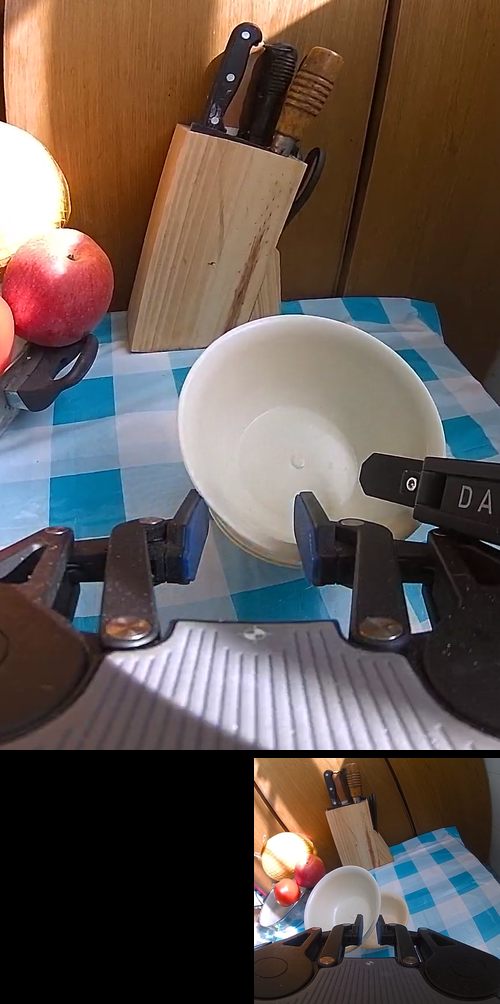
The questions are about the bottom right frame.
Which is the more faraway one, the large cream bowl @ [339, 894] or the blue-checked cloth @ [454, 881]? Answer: That would be the blue-checked cloth.
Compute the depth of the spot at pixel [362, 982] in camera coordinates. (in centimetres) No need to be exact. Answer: Around 4 centimetres.
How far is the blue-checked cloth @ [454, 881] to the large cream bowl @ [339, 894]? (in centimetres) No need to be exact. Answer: Just about 25 centimetres.
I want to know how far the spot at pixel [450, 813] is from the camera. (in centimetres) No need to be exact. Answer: The spot at pixel [450, 813] sits about 40 centimetres away.
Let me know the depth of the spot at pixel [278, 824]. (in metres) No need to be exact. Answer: 0.37 metres.
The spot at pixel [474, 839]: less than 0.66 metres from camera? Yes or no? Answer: yes
